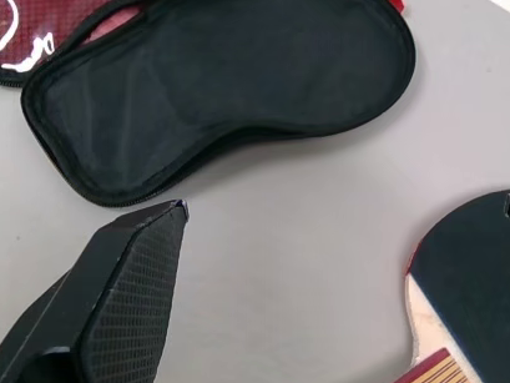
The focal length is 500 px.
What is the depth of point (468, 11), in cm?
40.1
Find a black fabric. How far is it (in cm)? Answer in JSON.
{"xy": [283, 48], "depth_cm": 35.8}
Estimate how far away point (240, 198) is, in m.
0.29
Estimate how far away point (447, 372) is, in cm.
23.1
